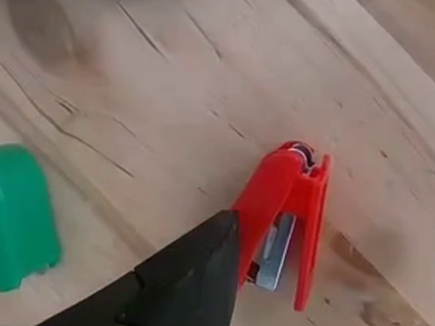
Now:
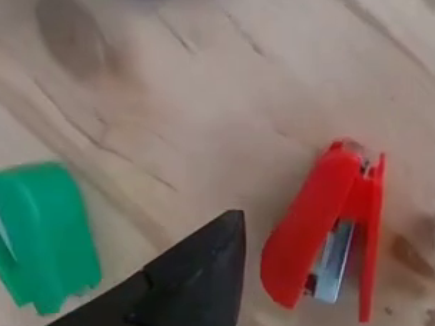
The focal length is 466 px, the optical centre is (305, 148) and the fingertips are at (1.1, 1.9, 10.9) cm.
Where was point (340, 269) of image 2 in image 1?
[281, 260]
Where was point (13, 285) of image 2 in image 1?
out of view
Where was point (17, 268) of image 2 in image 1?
out of view
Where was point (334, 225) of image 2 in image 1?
[275, 219]
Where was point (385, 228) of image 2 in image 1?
[327, 224]
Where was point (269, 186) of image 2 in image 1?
[223, 179]
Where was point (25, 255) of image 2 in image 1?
out of view
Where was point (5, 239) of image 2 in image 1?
out of view
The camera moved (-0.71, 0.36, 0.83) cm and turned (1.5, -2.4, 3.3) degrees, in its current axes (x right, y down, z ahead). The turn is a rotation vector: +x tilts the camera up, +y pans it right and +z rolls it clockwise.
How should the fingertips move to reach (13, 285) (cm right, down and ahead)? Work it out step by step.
In image 1: out of view, so can't triangulate
Depth by eye ~ 12.0 cm
Right of the camera = (x - centre x) * depth / focal length = (13 - 305) * 12.0 / 466 = -7.5 cm
Down from the camera = (y - centre y) * depth / focal length = (285 - 148) * 12.0 / 466 = 3.5 cm
Offset = (right, down, depth) - fingertips = (-7.5, 3.5, 12.0) - (1.1, 1.9, 10.9) = (-8.6, 1.6, 1.1) cm
Between the fingers? no
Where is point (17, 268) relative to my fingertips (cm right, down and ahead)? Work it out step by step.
In image 1: out of view, so can't triangulate
Depth by eye ~ 12.0 cm
Right of the camera = (x - centre x) * depth / focal length = (17 - 305) * 12.0 / 466 = -7.4 cm
Down from the camera = (y - centre y) * depth / focal length = (268 - 148) * 12.0 / 466 = 3.1 cm
Offset = (right, down, depth) - fingertips = (-7.4, 3.1, 12.0) - (1.1, 1.9, 10.9) = (-8.5, 1.2, 1.1) cm
Between the fingers? no
